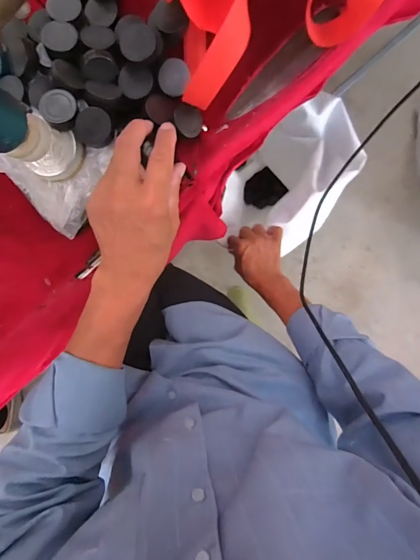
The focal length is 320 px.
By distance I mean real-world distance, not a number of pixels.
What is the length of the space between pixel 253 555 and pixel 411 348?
1.015 meters

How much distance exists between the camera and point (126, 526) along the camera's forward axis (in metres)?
0.239

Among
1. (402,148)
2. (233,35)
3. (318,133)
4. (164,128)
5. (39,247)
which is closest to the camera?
(233,35)

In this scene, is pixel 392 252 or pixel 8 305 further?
pixel 392 252

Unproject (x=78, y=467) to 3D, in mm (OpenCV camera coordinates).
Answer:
(-124, 174, 304)

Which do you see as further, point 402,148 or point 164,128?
point 402,148

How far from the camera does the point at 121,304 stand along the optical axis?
298 mm

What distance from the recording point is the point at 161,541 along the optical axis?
0.246 meters

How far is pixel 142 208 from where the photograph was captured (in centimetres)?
25.7

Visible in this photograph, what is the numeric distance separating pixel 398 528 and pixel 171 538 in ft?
0.510

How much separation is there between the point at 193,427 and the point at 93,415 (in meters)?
0.108

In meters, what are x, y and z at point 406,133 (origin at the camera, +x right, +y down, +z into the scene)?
(0.567, -0.430, 0.962)

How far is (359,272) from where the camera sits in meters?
1.037

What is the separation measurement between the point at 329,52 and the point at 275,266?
0.321 meters

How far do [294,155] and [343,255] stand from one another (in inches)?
15.71

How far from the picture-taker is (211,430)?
1.183 ft

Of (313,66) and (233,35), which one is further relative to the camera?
(313,66)

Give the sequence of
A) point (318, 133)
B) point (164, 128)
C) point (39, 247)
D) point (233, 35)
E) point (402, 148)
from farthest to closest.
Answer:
point (402, 148) → point (318, 133) → point (39, 247) → point (164, 128) → point (233, 35)

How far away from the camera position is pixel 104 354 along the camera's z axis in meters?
0.305

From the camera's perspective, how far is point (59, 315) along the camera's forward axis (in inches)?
14.70

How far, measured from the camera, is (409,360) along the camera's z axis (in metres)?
1.044

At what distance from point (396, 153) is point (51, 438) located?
108.9 cm

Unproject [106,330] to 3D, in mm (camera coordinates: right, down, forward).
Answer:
(-98, 47, 302)
